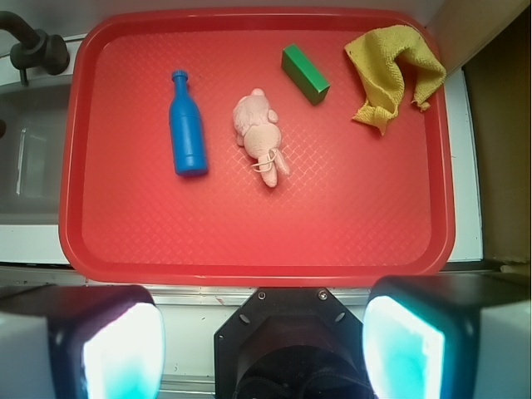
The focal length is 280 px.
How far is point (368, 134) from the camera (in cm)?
29.6
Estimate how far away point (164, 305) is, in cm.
28.8
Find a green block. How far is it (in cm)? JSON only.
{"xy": [303, 73], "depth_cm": 27.4}
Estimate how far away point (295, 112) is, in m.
0.299
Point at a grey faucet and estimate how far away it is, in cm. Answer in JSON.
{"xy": [33, 46], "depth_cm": 28.5}
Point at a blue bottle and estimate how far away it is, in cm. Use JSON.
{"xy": [188, 135], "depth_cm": 27.1}
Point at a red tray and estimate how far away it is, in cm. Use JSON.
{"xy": [250, 242], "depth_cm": 28.9}
